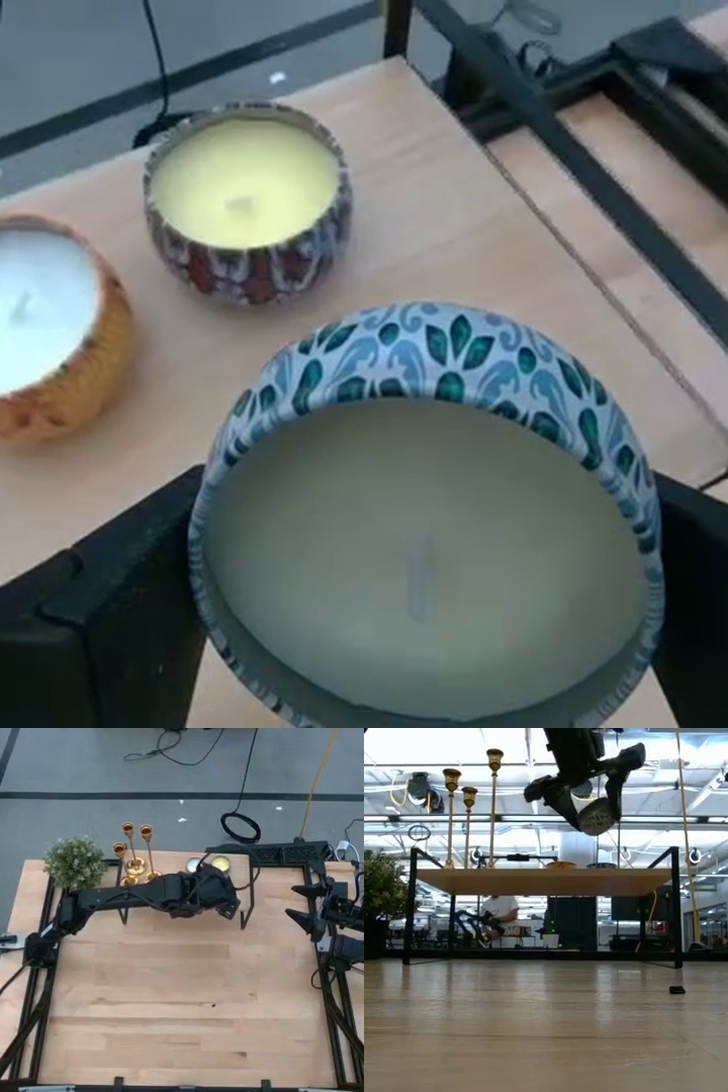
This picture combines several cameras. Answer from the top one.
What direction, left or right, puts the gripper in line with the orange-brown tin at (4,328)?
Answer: left
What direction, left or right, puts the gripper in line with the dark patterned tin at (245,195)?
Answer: left
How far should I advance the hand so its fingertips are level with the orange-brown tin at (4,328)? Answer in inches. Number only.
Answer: 2.3
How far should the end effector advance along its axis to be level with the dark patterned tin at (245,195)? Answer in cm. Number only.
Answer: 9.3
